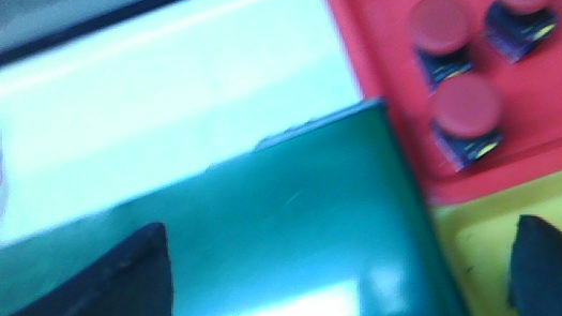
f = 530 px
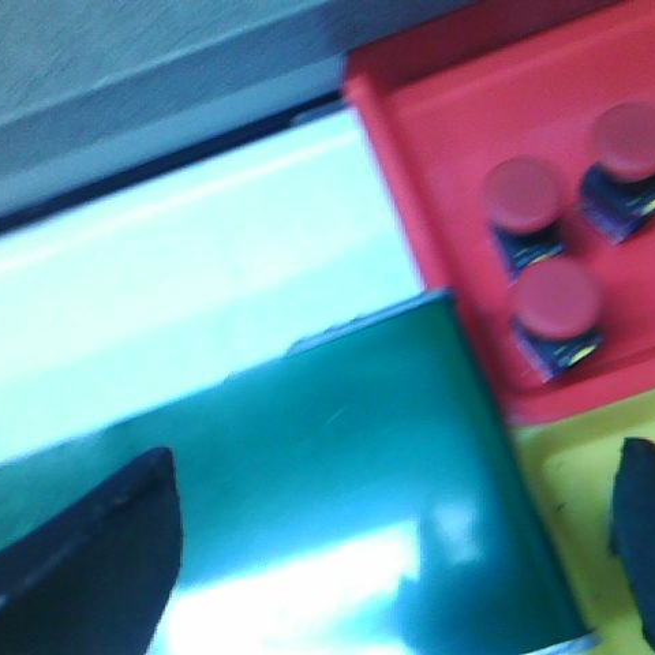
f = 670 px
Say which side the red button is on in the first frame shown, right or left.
Right.
